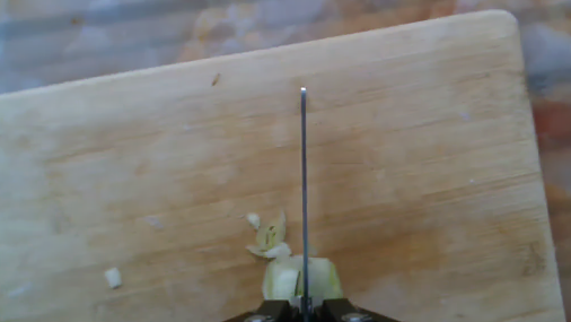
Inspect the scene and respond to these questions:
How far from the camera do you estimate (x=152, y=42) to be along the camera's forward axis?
276 mm

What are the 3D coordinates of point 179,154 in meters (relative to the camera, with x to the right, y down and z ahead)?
(-0.049, -0.003, 0.243)

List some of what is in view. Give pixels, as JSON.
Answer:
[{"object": "knife blade", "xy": [302, 194]}, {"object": "scallions", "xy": [324, 278]}, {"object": "cutting board", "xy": [425, 194]}]

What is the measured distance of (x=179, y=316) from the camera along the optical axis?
0.793 ft

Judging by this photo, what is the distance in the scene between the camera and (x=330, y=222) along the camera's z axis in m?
0.246

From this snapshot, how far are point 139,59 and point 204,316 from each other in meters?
0.137

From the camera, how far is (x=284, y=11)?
278 millimetres

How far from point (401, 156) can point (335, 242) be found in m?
0.053

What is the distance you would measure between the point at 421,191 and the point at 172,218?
121 mm

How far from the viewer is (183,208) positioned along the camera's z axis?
243 millimetres

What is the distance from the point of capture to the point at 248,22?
0.912 feet

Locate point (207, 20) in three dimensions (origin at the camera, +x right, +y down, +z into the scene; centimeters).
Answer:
(-4.2, -7.5, 27.7)

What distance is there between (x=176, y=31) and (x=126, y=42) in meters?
0.026

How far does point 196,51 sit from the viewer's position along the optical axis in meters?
0.276

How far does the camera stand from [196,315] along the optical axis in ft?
0.793
